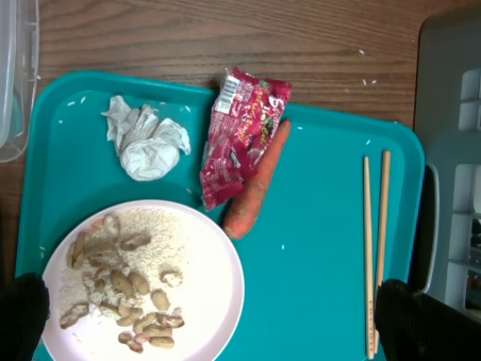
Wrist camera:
If this photo were rotated a quarter turn clockwise, would the red crinkled snack wrapper end up below or above the white tissue?
below
Trimming the picture from its right side, which would disappear sooner: the white tissue or the red crinkled snack wrapper?
the red crinkled snack wrapper
